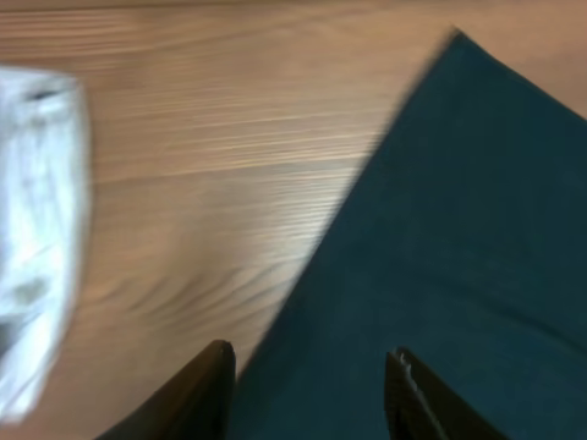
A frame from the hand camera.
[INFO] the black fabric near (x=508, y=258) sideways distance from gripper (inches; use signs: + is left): -7.3
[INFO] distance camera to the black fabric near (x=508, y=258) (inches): 14.8
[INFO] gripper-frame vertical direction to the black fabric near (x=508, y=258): down
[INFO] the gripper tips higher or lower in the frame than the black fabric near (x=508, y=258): lower
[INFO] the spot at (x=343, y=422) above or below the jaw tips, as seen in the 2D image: below
